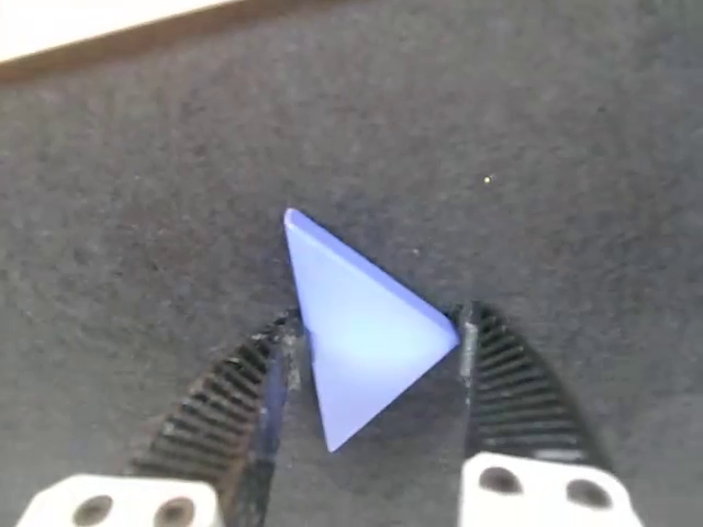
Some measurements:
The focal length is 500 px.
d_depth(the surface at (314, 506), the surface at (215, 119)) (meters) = 0.06
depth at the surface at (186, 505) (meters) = 0.07
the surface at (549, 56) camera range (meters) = 0.09
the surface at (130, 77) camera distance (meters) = 0.10
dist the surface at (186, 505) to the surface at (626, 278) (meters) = 0.10
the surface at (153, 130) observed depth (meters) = 0.10
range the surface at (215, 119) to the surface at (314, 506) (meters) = 0.12
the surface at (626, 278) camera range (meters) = 0.11
